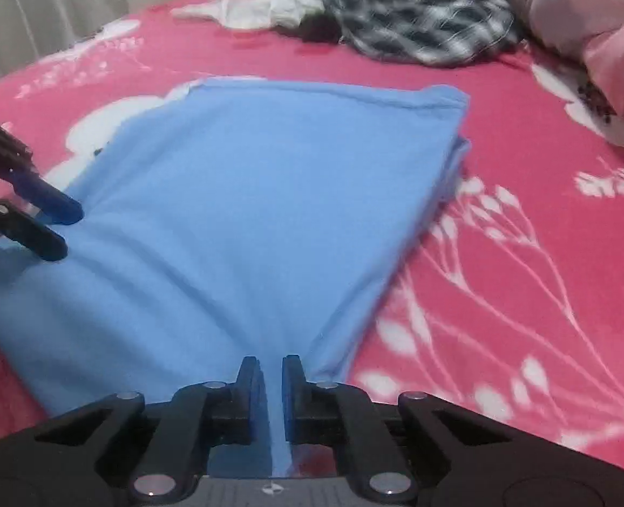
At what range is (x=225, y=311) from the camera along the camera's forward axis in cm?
15.2

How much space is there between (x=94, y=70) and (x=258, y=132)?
0.361 metres

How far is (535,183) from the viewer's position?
0.786 feet

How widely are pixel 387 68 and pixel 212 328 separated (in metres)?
0.334

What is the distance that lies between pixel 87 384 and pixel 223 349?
0.057 meters

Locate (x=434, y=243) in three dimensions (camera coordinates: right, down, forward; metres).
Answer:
(0.064, -0.005, 0.204)

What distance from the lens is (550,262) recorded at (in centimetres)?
19.1

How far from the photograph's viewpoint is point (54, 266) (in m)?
0.186

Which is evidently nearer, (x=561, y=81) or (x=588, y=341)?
(x=588, y=341)

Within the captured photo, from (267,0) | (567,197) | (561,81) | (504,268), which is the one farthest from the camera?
(267,0)

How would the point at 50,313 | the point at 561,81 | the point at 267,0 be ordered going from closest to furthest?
the point at 50,313
the point at 561,81
the point at 267,0

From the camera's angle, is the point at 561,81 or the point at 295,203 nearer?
the point at 295,203

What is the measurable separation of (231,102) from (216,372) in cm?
19.1

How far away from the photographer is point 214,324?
0.497ft

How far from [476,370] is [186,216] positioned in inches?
5.87

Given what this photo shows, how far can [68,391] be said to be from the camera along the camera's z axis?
0.432 ft

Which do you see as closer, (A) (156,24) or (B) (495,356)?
(B) (495,356)

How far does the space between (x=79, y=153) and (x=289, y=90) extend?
184 millimetres

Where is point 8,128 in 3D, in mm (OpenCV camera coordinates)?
(-333, -146, 342)

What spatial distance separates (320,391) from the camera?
0.096m

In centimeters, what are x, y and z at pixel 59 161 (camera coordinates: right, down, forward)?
(-21.1, -8.1, 28.7)

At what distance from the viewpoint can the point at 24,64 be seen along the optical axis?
3.548ft

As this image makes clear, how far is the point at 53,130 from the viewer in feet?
1.068
